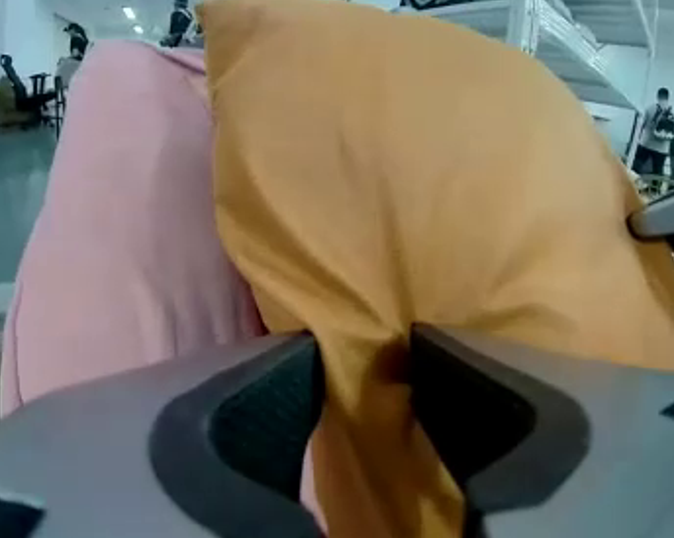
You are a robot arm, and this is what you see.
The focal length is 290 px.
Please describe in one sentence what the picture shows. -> A gripper with two grey and black jaws pinches an orange-yellow fabric item resembling a cushion, with a pink one beside it and an indoor workspace in the background.
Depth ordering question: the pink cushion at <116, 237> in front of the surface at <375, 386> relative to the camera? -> no
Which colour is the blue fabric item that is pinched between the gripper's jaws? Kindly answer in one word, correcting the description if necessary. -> Orange
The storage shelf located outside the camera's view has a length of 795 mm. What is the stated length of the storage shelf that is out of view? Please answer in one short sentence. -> The stated length of the storage shelf is 795 mm.
